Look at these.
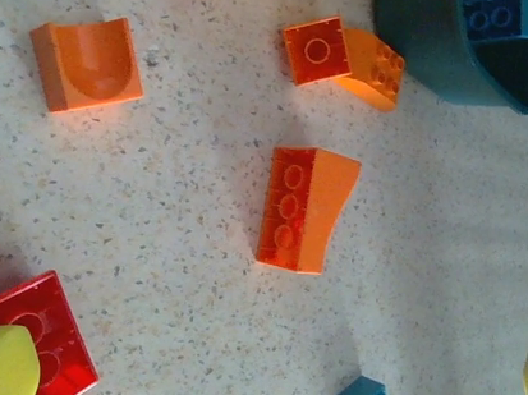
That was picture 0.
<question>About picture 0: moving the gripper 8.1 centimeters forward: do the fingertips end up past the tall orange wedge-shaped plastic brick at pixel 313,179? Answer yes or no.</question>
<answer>no</answer>
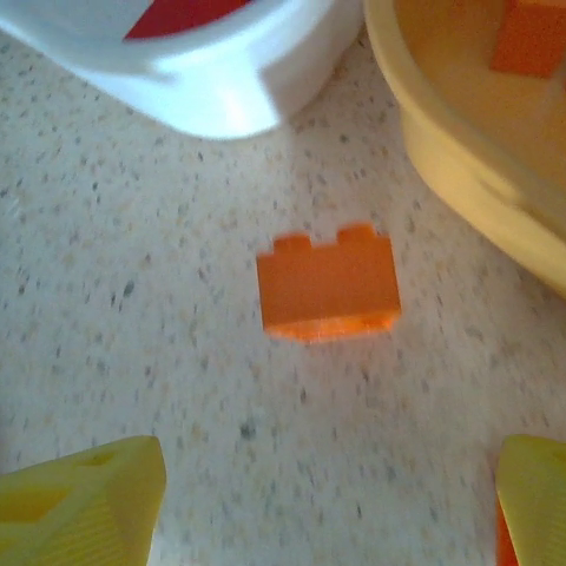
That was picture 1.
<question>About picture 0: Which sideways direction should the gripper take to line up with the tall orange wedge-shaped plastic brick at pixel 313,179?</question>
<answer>right</answer>
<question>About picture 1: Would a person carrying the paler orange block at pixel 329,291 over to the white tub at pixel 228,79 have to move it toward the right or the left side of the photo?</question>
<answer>left</answer>
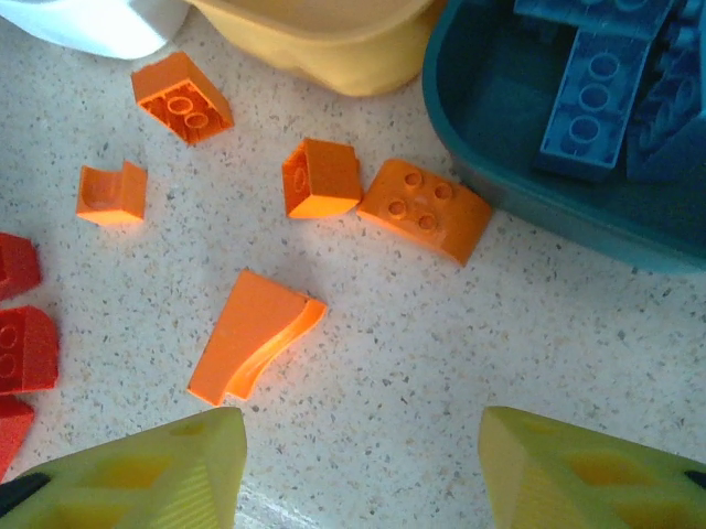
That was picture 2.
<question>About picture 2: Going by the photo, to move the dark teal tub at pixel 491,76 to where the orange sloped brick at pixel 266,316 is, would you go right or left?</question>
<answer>left</answer>
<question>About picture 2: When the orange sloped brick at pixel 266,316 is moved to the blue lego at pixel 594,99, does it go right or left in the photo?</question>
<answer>right</answer>
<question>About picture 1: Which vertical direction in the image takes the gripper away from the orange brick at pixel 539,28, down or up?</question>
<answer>down</answer>
